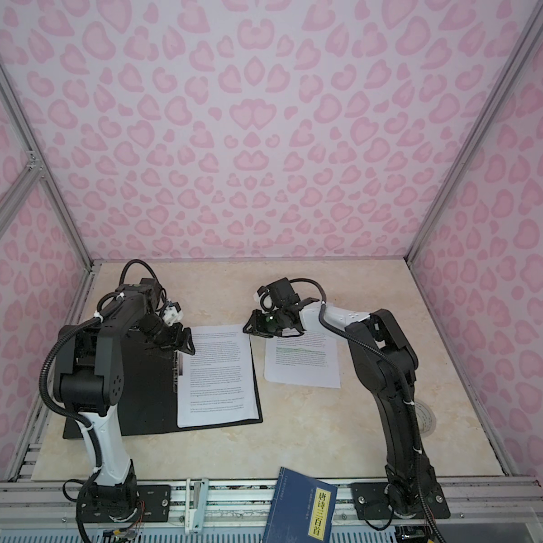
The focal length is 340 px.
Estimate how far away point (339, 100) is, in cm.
86.9
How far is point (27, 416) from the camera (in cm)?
91.8
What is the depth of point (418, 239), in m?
1.19
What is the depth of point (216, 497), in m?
0.77
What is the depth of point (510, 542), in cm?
72.1
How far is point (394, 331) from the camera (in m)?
0.61
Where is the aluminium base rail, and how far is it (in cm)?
(497, 510), 74.3 cm
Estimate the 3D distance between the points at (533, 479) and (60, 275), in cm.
138.3
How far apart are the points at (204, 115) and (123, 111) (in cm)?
20.7
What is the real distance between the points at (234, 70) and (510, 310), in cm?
90.9
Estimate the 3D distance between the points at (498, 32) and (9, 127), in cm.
116.9
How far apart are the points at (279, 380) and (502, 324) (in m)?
0.59
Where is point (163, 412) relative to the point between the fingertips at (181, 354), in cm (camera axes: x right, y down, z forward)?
-3.9, 13.7, -6.1
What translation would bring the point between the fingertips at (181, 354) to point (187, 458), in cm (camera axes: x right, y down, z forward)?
3.2, 22.5, -12.2
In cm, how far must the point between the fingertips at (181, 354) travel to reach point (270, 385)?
26.1
